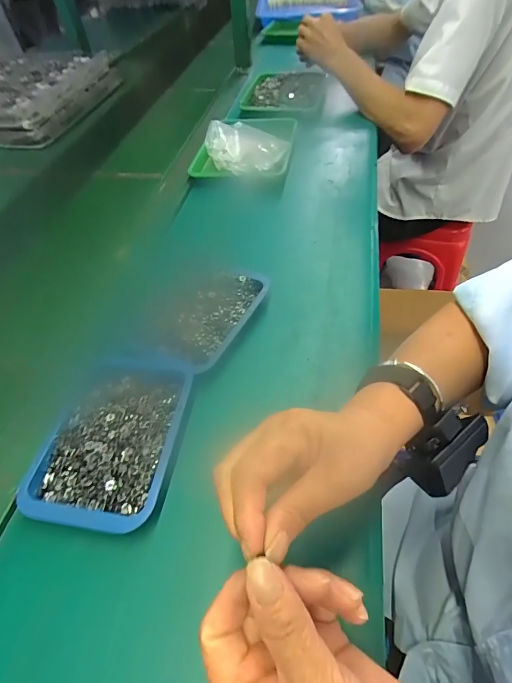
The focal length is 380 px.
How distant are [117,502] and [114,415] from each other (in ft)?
0.26

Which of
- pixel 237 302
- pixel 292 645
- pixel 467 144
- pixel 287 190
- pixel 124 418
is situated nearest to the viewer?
pixel 292 645

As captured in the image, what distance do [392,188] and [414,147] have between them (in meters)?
0.26

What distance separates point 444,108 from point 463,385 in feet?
2.08

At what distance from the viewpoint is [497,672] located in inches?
9.73

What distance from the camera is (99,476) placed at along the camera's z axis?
31.3 cm

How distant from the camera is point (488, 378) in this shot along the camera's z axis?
303 millimetres

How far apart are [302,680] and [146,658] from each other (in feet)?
0.83

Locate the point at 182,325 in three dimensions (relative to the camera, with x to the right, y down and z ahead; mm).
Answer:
(-77, -17, 399)

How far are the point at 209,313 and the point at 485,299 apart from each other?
25.8 cm

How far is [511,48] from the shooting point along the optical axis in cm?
69.6

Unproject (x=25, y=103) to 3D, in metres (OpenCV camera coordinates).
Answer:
(-0.472, -0.486, 0.772)

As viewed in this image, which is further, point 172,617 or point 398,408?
point 172,617

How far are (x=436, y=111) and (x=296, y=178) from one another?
1.052 feet

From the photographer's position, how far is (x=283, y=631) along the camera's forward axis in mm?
162

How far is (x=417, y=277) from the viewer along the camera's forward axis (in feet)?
5.73

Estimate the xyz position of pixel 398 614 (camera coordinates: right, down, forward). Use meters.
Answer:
(0.144, 0.275, 0.380)

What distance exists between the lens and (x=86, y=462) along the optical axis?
0.32 meters

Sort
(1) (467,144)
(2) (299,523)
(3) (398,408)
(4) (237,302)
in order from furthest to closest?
(1) (467,144)
(4) (237,302)
(3) (398,408)
(2) (299,523)

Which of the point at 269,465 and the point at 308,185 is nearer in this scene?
the point at 269,465

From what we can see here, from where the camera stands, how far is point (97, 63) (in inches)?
38.31

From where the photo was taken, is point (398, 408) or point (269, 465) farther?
point (398, 408)

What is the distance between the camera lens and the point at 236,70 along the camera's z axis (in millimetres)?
978
